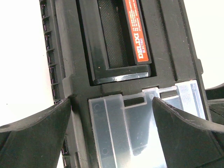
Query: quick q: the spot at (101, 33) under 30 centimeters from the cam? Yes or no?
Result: Yes.
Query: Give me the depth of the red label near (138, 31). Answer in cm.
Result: Roughly 16.3 centimeters from the viewpoint.
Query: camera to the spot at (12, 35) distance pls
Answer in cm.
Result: It's 30.1 centimeters away.
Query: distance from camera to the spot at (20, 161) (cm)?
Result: Its depth is about 7.0 centimeters.
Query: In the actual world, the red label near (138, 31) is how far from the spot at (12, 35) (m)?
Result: Looks like 0.293 meters.
